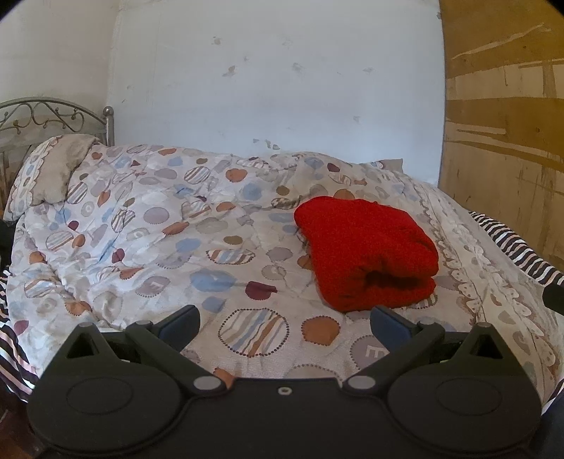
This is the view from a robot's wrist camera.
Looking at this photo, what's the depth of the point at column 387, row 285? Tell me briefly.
33.3cm.
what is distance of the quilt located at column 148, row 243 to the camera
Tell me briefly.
Around 47.1cm.
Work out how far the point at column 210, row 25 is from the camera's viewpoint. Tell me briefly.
Depth: 122.3cm.
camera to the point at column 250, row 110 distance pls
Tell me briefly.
Looks like 145.6cm.
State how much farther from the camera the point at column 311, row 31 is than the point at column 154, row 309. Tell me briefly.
Roughly 90.1cm farther from the camera.
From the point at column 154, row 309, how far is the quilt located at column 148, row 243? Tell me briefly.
Approximately 18.8cm.
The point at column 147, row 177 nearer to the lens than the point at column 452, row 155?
yes
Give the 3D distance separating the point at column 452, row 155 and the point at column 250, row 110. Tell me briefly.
Somewhere around 128.2cm.
